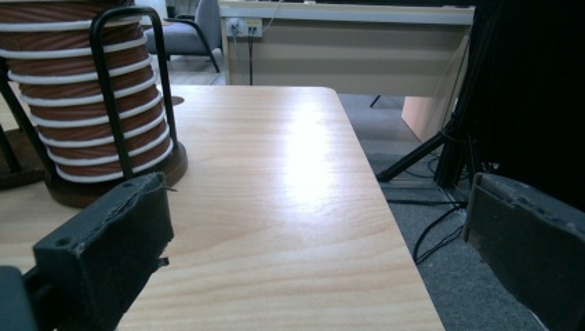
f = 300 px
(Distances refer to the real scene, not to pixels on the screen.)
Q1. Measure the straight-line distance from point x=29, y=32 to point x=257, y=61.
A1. about 1411 mm

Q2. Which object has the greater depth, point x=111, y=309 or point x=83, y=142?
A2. point x=83, y=142

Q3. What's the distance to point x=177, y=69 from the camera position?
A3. about 3382 mm

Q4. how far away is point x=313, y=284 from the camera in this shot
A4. about 166 mm

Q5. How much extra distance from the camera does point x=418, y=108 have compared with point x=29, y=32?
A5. about 1741 mm

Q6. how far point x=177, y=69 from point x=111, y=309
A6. about 3719 mm

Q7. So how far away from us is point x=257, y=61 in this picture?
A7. about 1503 mm

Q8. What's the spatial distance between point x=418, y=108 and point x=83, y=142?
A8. about 1984 mm

